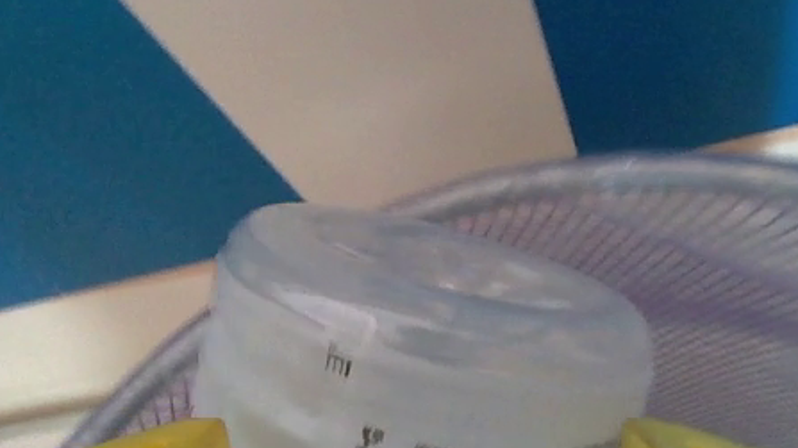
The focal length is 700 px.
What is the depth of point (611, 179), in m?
0.13
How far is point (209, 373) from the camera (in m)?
0.10
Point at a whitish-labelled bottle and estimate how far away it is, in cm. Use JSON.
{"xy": [423, 386], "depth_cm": 8.8}
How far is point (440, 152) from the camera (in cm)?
29.6
